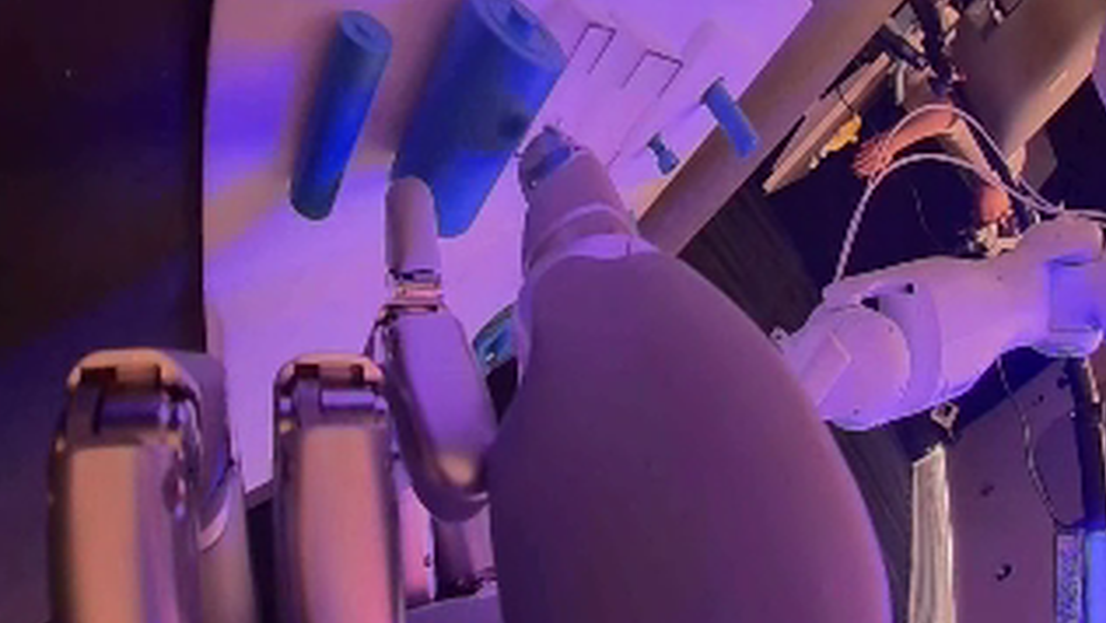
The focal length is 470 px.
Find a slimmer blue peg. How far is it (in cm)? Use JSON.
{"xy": [341, 106], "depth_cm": 10.5}
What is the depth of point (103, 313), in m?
0.114
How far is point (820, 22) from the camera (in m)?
0.344
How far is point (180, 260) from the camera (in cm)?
12.5
